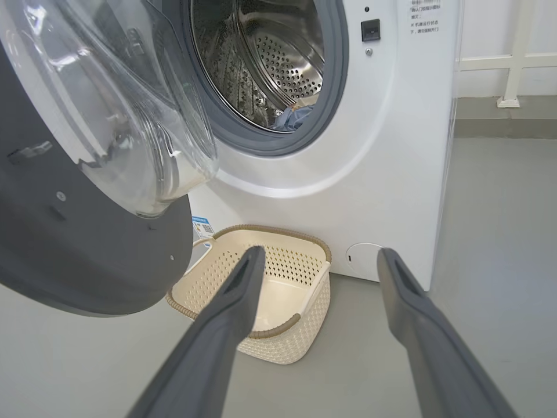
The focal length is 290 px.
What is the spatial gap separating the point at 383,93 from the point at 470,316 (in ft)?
1.27

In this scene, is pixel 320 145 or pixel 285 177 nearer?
pixel 320 145

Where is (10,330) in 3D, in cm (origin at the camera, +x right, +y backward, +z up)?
(-64.9, -72.9, -29.3)

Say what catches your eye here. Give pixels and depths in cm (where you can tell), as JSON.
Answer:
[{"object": "door", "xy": [28, 232]}, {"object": "basket", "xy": [272, 234], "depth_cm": 57.6}, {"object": "clothes", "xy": [291, 115], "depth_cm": 53.9}, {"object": "white railing", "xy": [521, 58], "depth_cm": 71.8}, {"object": "machine", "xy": [393, 173], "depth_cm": 37.3}]

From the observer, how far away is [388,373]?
0.41 meters

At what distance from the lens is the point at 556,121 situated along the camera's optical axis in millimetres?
706

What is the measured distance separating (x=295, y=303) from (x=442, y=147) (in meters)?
0.40

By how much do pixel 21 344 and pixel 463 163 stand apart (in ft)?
4.00

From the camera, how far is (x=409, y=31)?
274mm

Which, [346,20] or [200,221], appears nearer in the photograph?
[346,20]

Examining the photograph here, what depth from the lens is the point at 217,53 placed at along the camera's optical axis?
1.929 feet

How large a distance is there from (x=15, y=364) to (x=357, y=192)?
0.79 meters

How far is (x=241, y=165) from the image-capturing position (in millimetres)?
551

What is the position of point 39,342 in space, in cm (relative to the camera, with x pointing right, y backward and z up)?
(-53.3, -67.1, -29.9)

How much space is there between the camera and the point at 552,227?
524 mm

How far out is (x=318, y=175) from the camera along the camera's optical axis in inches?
18.31

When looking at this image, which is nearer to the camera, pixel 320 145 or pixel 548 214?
pixel 320 145

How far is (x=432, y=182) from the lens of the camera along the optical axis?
1.153 ft
